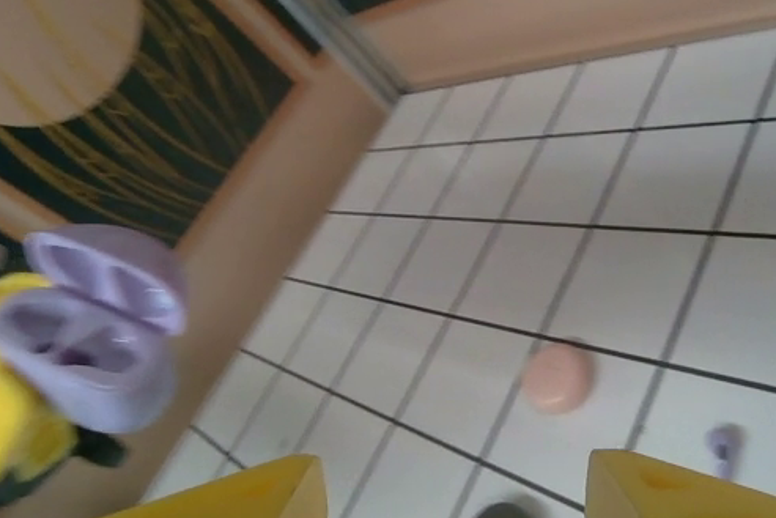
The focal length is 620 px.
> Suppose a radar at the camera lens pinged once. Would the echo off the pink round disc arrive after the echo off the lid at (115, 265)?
Yes
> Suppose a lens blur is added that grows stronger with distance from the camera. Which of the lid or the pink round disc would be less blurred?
The lid
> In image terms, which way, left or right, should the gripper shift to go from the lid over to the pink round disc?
Right
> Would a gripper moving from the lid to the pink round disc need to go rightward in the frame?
Yes
